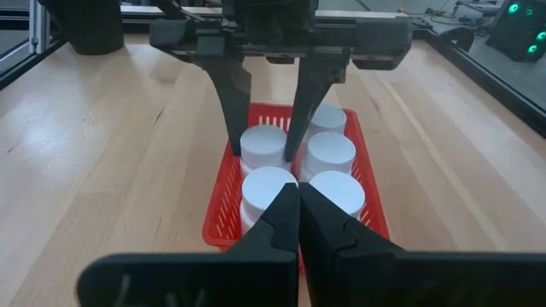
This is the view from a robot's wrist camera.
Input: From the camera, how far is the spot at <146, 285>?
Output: 34 millimetres
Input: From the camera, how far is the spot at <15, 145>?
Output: 292 millimetres
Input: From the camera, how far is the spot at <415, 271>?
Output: 34 millimetres
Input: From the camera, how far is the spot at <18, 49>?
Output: 470 millimetres
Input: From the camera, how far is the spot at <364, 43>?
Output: 186 millimetres
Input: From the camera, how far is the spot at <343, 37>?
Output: 186 millimetres
